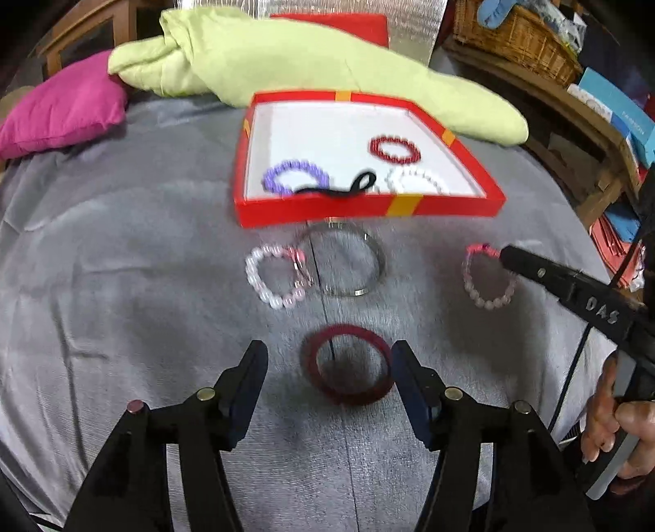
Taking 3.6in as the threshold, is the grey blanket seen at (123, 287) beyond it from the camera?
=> Yes
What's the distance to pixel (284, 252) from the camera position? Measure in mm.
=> 173mm
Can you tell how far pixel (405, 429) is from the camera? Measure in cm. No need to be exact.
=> 12cm
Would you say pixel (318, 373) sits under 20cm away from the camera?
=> Yes
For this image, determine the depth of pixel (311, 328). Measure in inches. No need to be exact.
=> 6in
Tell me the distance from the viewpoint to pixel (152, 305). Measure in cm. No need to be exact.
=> 14cm
